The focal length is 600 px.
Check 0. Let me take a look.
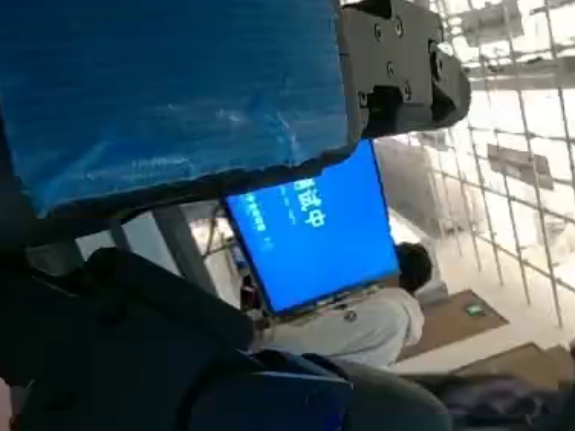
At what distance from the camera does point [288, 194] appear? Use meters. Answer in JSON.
{"value_m": 1.29}
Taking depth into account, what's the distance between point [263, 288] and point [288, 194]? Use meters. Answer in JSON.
{"value_m": 0.23}
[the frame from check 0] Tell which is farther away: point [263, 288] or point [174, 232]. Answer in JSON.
{"value": "point [263, 288]"}
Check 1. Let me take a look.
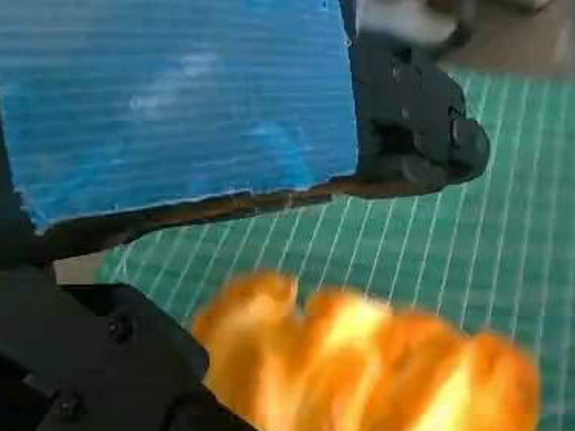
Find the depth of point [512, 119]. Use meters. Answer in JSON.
{"value_m": 0.28}
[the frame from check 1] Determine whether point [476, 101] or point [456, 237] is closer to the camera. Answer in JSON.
{"value": "point [456, 237]"}
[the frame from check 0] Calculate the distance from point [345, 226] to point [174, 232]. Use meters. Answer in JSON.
{"value_m": 0.40}
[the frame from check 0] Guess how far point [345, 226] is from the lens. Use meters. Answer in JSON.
{"value_m": 1.37}
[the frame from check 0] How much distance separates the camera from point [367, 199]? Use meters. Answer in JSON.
{"value_m": 1.36}
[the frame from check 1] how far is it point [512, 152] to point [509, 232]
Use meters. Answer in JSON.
{"value_m": 0.05}
